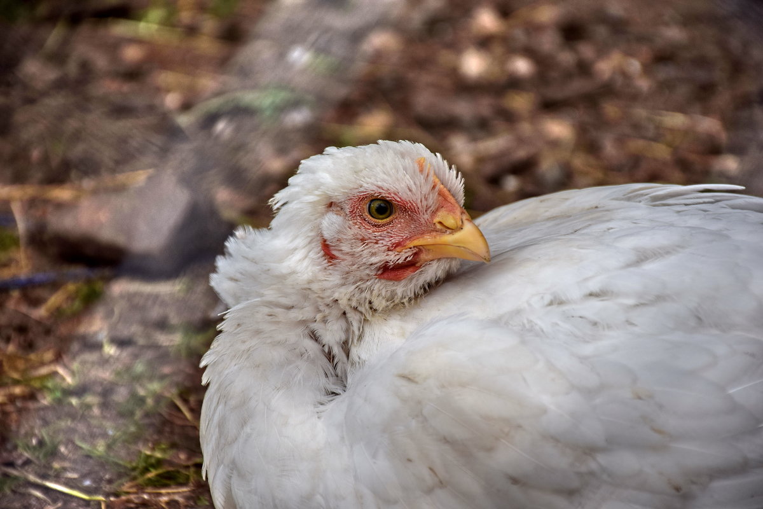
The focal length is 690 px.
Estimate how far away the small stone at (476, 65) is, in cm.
409.0
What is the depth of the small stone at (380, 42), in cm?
423.0
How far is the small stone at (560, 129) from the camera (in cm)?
364.8
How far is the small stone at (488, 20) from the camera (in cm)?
434.4
